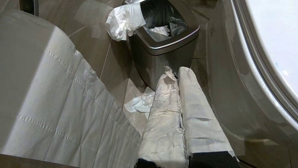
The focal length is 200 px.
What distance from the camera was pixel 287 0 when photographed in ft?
1.215

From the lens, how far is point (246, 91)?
428 millimetres

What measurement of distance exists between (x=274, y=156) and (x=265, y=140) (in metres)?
0.056

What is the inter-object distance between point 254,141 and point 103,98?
0.630m

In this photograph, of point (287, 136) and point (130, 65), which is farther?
point (130, 65)

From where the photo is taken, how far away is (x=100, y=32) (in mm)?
495

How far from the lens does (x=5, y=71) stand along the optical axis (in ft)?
0.464

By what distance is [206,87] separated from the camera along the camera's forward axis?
78.4 cm

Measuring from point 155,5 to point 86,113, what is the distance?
541 millimetres

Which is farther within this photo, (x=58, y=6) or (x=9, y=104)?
(x=58, y=6)

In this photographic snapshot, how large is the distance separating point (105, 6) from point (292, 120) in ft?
1.524

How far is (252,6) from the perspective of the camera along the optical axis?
0.369 metres

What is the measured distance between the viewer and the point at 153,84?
728 millimetres

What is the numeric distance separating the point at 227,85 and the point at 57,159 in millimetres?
545

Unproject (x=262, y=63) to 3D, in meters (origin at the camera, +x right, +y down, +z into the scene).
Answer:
(0.195, -0.035, 0.335)

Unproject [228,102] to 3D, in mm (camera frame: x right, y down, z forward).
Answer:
(253, 58, 624)

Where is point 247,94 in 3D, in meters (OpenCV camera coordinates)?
(0.214, 0.022, 0.425)

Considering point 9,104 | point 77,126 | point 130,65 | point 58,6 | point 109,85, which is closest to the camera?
point 9,104

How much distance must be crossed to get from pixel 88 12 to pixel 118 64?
0.912ft

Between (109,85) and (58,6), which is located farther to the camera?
(109,85)

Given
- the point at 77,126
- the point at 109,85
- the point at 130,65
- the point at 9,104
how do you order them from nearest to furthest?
1. the point at 9,104
2. the point at 77,126
3. the point at 109,85
4. the point at 130,65

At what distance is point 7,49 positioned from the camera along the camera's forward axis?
0.479 ft

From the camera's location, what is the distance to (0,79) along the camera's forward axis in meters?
0.139
